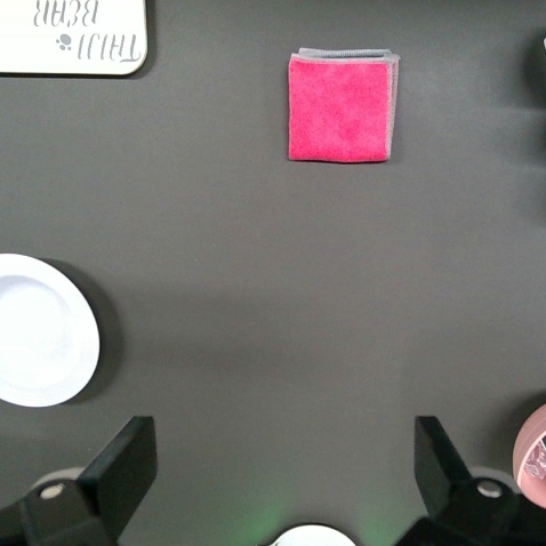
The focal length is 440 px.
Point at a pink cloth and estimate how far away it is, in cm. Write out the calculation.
Position in the image: (342, 90)
Opposite edges: (341, 161), (344, 51)
Size in pixels = sqrt((344 - 341)^2 + (161 - 51)^2) = 110 px
Actual size ≈ 12.2 cm
Distance from the camera = focal length * actual size / size in pixels = 440 * 12.2 / 110 = 48.8 cm
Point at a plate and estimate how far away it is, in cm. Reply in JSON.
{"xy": [19, 322], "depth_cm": 61.8}
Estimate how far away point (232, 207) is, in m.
0.559
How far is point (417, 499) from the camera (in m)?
0.620
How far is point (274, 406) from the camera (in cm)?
61.2
